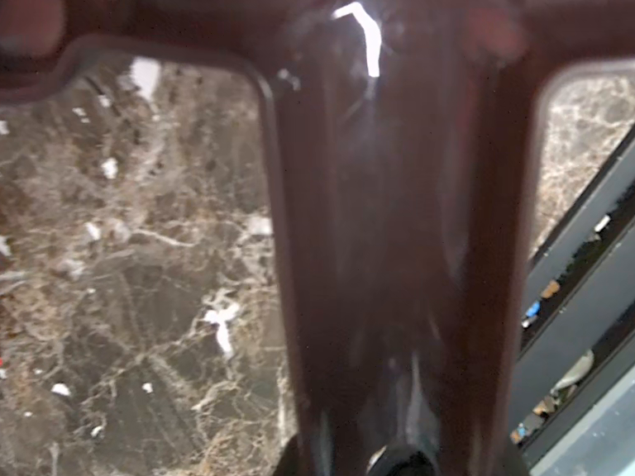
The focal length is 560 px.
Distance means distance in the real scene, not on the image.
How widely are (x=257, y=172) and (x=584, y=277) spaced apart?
11.6 centimetres

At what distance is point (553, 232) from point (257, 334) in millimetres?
114

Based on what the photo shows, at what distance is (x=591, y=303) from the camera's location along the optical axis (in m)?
0.191

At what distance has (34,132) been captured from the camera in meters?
0.186

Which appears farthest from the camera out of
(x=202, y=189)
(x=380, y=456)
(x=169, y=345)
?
(x=169, y=345)

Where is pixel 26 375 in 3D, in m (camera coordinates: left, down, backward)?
(0.114, 0.049, -0.256)

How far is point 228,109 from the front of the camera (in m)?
0.170

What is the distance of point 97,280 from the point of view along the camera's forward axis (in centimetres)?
21.9

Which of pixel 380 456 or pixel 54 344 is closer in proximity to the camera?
pixel 380 456

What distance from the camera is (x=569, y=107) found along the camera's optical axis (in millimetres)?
151

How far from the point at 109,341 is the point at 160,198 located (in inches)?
2.77

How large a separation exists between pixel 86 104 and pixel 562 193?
0.149 metres

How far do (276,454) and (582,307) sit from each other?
0.146 metres

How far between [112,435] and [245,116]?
165 mm

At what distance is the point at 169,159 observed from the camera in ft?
0.604

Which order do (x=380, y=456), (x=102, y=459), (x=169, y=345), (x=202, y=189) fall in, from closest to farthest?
1. (x=380, y=456)
2. (x=202, y=189)
3. (x=169, y=345)
4. (x=102, y=459)

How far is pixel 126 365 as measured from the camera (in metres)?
0.244

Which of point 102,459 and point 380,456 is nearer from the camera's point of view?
point 380,456

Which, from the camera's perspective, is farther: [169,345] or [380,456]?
[169,345]

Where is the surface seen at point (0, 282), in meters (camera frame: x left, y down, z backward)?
(0.112, 0.012, -0.227)

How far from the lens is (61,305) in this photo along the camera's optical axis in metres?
0.229

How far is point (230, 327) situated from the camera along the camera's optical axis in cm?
22.4

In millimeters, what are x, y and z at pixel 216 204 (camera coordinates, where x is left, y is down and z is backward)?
(32, -12, -191)
